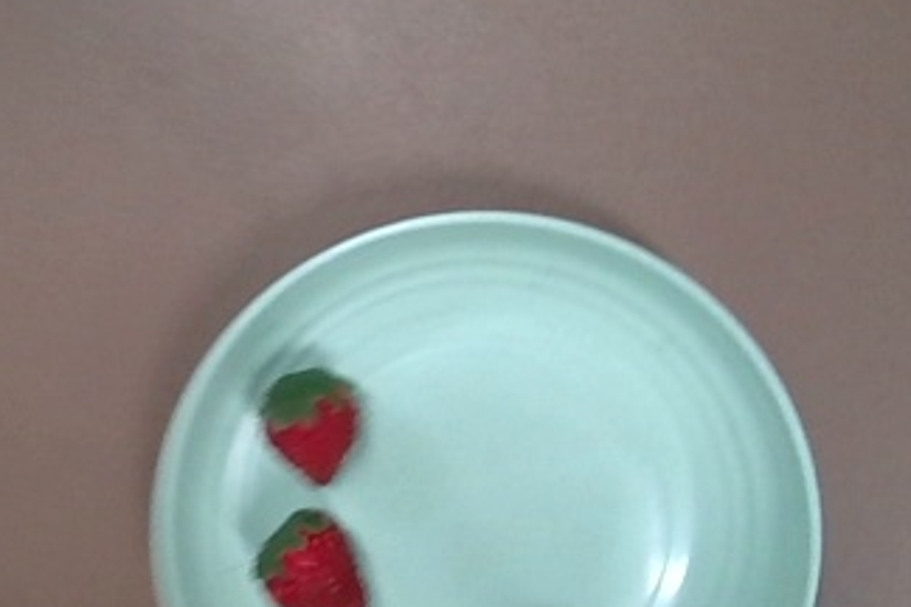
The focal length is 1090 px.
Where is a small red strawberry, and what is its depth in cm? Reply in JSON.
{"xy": [307, 569], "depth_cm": 33.8}
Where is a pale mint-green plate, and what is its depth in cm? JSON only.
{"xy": [574, 470], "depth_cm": 34.5}
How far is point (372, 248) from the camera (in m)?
0.33
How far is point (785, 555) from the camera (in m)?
0.32
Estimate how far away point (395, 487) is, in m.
0.35
